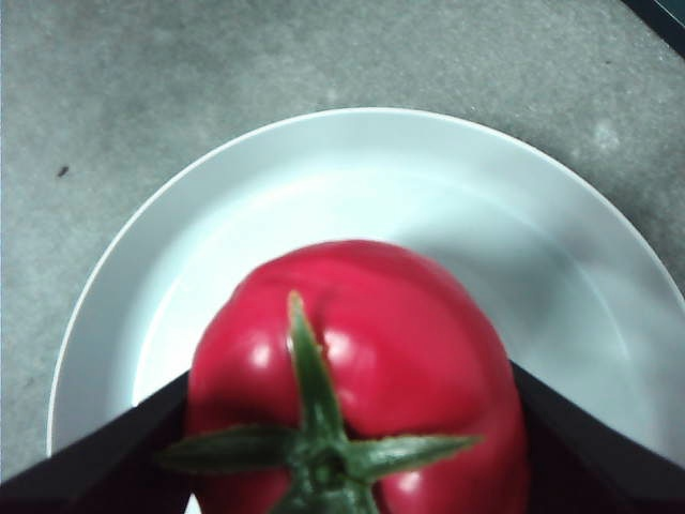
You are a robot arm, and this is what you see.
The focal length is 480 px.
Seen from the camera, the point at (x=511, y=141) lies at a depth of 5.3 inches.
From the camera's viewpoint, the farther of the point at (x=84, y=130) and the point at (x=459, y=157) is the point at (x=84, y=130).
The scene depth at the point at (x=295, y=276) is 3.4 inches.
The z-distance from the camera to the point at (x=67, y=458) is 3.0 inches.
Measured from the camera, the point at (x=615, y=362) is 5.3 inches away.
The range from the camera to the point at (x=315, y=76) is 6.7 inches.
From the point at (x=459, y=157) to the point at (x=67, y=458) it is 4.7 inches.
